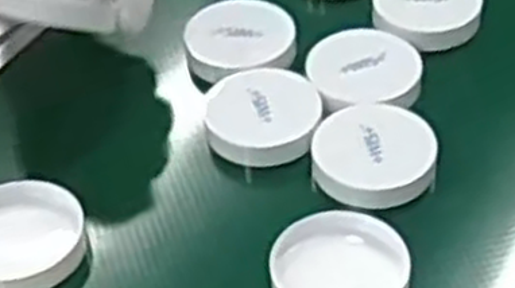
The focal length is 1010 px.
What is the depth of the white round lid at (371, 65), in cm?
69.3
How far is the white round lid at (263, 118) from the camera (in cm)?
66.1
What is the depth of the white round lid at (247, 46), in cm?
72.7
